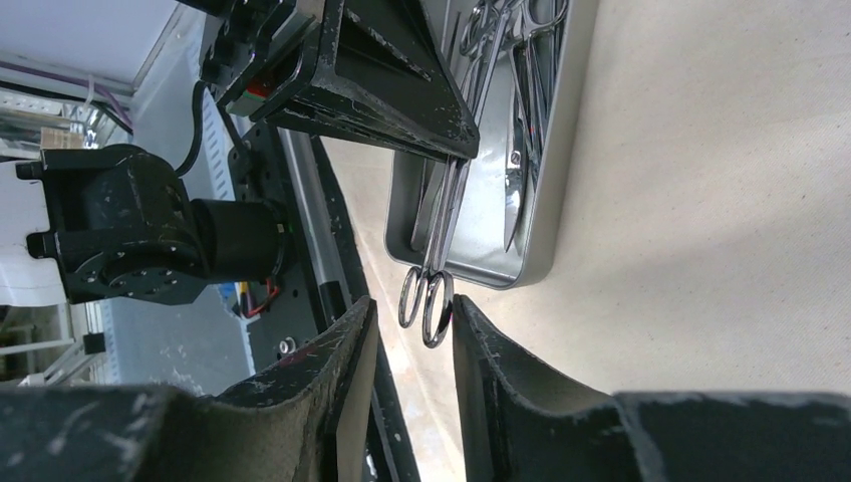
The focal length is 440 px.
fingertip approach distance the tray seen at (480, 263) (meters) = 0.062
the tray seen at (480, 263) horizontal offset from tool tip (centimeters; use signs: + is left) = -3.3
